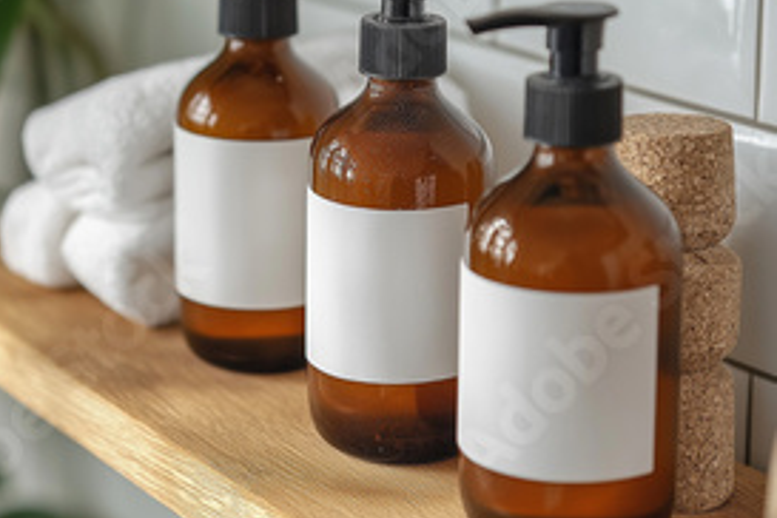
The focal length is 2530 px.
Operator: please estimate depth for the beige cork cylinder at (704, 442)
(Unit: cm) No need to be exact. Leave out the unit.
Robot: 92
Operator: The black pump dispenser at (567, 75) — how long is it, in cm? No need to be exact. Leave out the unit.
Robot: 5
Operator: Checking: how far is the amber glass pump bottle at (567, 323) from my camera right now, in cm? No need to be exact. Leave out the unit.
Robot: 85
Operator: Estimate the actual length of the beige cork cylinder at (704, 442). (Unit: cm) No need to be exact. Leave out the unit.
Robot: 5
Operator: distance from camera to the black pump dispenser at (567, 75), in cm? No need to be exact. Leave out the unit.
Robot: 85
